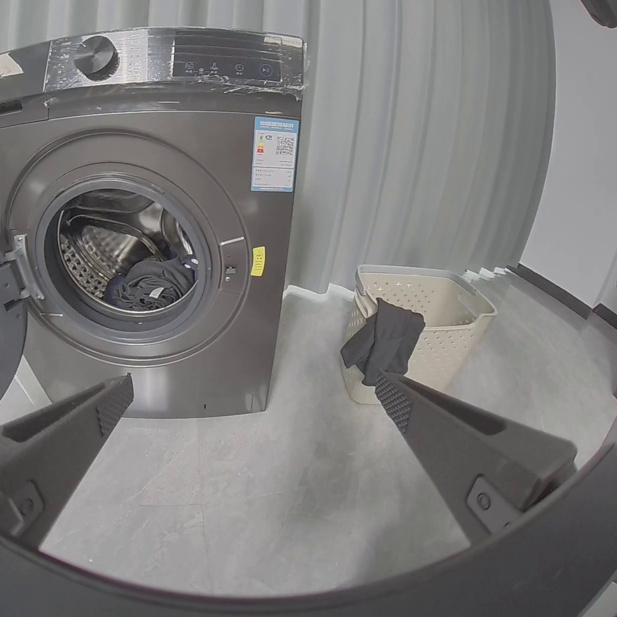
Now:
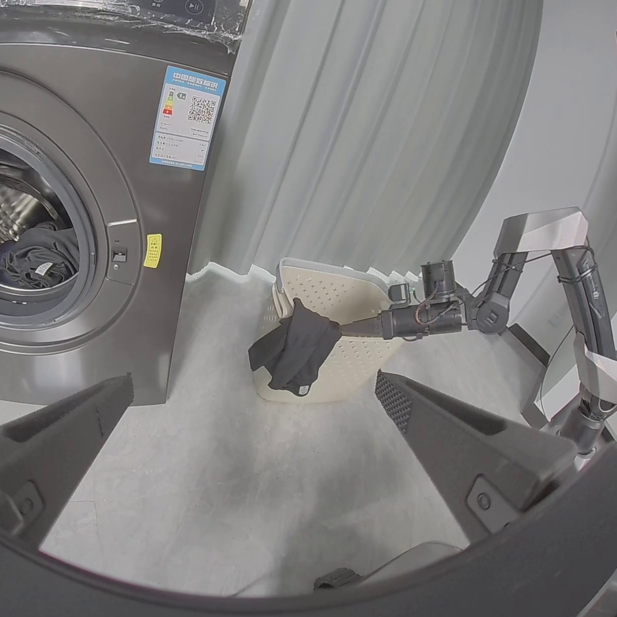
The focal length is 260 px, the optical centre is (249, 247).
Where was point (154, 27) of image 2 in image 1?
[241, 90]
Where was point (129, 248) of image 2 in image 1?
[238, 261]
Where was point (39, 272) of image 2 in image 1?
[153, 296]
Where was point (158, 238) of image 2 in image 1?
[262, 250]
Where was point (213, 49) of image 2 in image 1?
[286, 100]
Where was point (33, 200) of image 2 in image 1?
[133, 240]
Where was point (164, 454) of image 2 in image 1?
[266, 458]
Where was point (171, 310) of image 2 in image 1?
[273, 314]
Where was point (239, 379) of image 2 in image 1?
[331, 386]
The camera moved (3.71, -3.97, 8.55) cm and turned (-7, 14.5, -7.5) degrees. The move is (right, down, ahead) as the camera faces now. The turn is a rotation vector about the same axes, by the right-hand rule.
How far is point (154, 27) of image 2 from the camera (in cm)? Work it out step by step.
Match in image 1: (241, 90)
Lens distortion: too large to triangulate
Estimated depth ≈ 20.3 cm
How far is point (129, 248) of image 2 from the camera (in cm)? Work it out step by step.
Match in image 1: (238, 261)
Lens distortion: too large to triangulate
Estimated depth ≈ 34.0 cm
